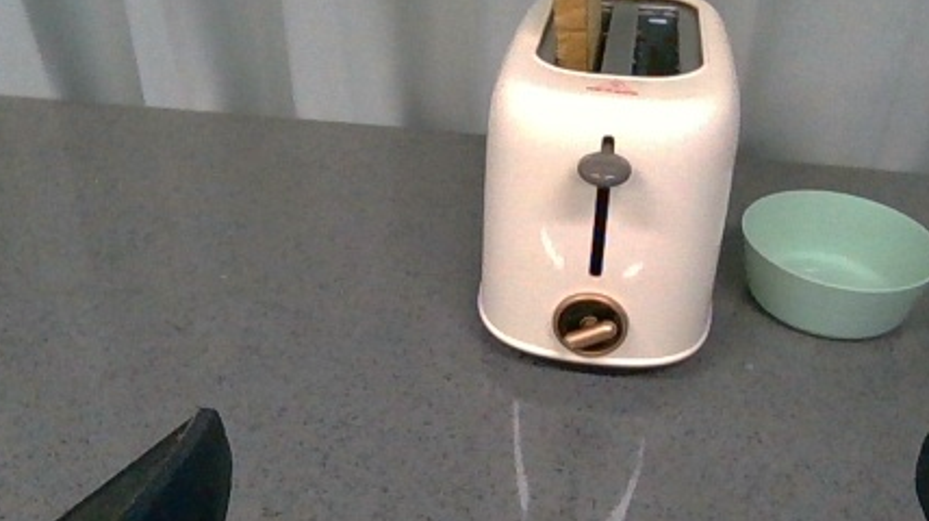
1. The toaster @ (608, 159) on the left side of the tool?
no
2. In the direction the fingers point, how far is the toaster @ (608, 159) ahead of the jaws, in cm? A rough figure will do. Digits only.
28
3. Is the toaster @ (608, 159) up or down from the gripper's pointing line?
down
